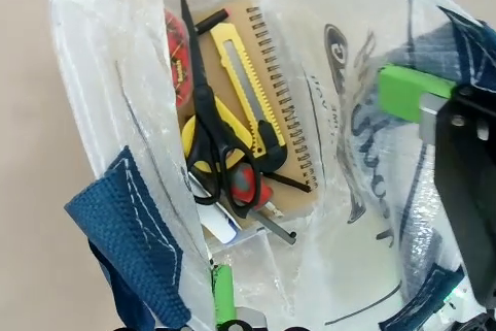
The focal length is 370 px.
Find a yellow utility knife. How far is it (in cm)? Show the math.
Location: (270, 149)
Edge pixels: (225, 22), (277, 169)
Size in the image = √((277 - 225)² + (169 - 22)²) = 156 px
Physical size ≈ 14.5 cm
Depth = focal length × physical size / size in the image = 370 × 14.5 / 156 = 34.4 cm
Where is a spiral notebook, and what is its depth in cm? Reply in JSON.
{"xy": [290, 200], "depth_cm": 38.0}
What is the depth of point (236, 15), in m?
0.316
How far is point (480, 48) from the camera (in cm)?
9.0
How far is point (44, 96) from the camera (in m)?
0.323
